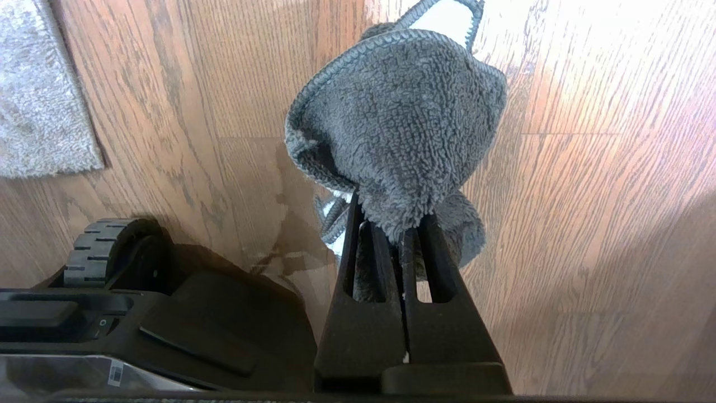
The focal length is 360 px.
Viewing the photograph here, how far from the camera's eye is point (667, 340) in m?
0.609

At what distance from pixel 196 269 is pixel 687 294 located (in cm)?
77.2

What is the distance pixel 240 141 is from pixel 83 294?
9.14 inches

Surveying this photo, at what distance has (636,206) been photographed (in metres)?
0.490

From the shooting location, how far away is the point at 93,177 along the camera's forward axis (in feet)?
1.600

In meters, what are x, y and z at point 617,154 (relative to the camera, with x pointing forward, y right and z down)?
(0.457, 0.332, -0.053)

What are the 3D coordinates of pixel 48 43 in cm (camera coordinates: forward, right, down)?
(39.3, -33.6, -16.5)

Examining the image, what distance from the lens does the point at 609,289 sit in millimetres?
563

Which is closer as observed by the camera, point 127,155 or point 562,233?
point 127,155

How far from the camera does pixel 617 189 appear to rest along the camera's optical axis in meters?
0.480

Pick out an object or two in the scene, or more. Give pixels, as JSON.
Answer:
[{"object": "cloth", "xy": [391, 140]}]

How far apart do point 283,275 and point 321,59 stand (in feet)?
1.050

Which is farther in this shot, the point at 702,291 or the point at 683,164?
the point at 702,291

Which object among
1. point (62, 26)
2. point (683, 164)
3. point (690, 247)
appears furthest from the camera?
point (690, 247)

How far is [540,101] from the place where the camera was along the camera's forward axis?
0.431 meters

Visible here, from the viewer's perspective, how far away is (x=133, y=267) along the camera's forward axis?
449 mm

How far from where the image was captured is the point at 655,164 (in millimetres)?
458

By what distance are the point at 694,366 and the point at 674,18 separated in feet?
2.037
